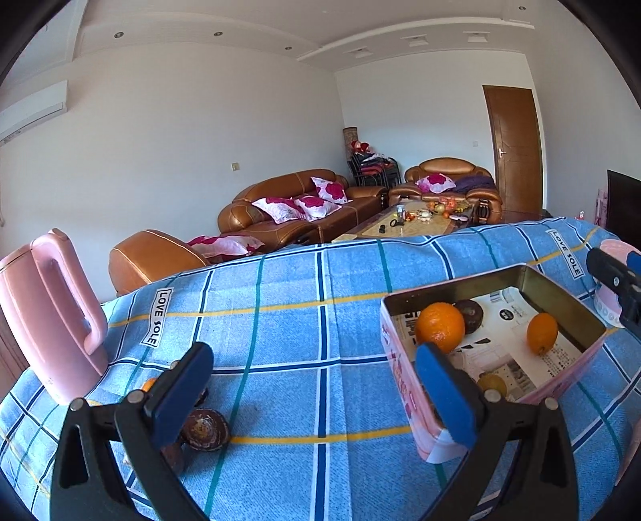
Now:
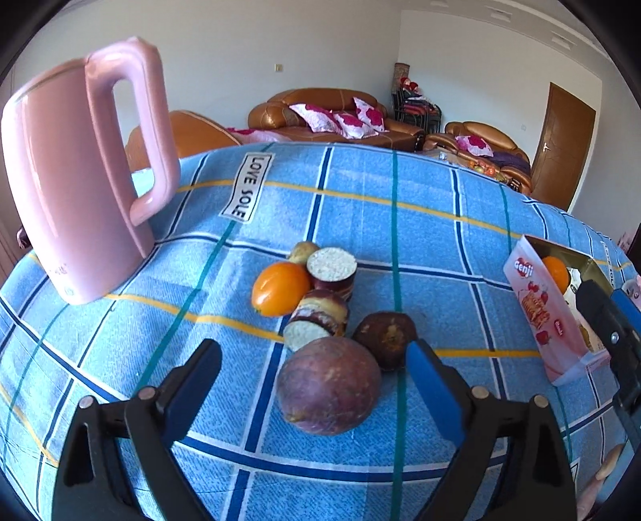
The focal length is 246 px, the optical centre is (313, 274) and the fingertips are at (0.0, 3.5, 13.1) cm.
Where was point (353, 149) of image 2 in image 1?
[229, 266]
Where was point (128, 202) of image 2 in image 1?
[81, 338]
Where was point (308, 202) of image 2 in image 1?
[192, 326]
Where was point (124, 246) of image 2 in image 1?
[86, 367]
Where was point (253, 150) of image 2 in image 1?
[161, 286]
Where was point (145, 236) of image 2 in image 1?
[100, 360]
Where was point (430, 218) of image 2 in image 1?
[291, 313]
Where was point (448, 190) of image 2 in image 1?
[310, 277]
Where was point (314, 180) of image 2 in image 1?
[197, 306]
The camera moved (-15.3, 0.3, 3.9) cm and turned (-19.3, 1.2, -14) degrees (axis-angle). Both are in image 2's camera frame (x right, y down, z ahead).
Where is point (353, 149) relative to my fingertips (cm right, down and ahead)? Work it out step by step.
Match in image 1: (229, 266)
Lens distortion: too large to triangulate
Estimated depth ≈ 26.0 cm
Right of the camera ≈ 4.8 cm
Down from the camera ≈ -14.7 cm
From the fingertips = (right, down, depth) - fingertips = (4.8, -14.7, 26.0) - (0.0, 3.5, 13.1) = (4.8, -18.2, 12.9) cm
If I closed now, would that point be between the fingertips? no
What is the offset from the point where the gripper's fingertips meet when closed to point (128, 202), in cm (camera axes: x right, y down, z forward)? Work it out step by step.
Match in image 1: (81, 338)
Lens distortion: too large to triangulate
Estimated depth ≈ 16.7 cm
Right of the camera ≈ -16.6 cm
Down from the camera ≈ -6.5 cm
From the fingertips = (right, down, depth) - fingertips = (-16.6, -6.5, 16.7) - (0.0, 3.5, 13.1) = (-16.6, -10.0, 3.6) cm
If I closed now, would that point be between the fingertips? no
